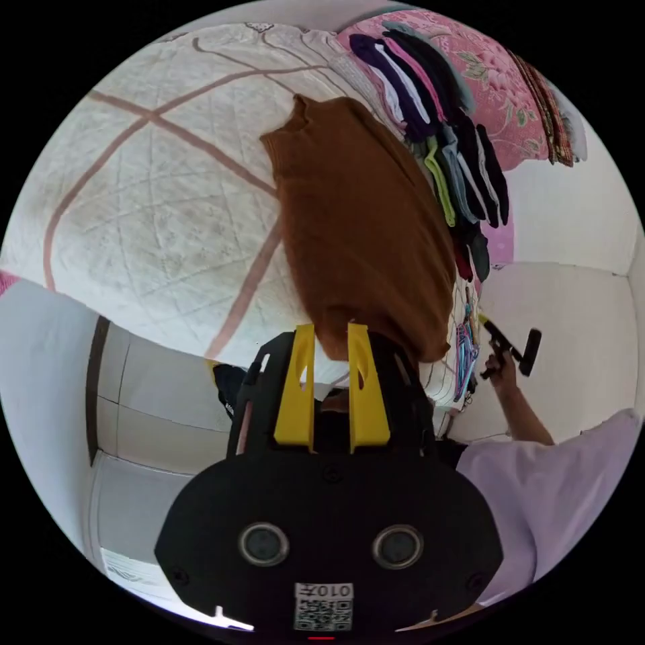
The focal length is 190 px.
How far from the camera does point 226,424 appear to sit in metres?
0.95

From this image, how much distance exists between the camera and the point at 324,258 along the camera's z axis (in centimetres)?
20.5

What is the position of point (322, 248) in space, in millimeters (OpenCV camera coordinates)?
(-5, -91, 203)

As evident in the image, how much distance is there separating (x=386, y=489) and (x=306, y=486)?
0.02 m

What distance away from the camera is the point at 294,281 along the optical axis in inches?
7.84

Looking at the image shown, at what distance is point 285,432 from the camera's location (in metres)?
0.06

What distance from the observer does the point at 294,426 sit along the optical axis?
0.213 feet

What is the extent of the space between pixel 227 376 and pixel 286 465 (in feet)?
3.04

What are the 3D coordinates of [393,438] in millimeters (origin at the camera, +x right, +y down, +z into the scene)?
(25, 40, 61)

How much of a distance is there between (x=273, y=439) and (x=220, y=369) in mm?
972

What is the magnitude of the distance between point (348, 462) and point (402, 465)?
0.02m

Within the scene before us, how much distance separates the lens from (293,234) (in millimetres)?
188

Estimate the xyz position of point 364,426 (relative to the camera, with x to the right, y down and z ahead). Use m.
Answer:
(0.014, 0.037, 0.066)

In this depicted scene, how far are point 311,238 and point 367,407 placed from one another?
185 millimetres

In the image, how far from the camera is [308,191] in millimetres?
187

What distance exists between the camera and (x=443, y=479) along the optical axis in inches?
1.64

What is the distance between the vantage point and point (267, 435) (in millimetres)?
61
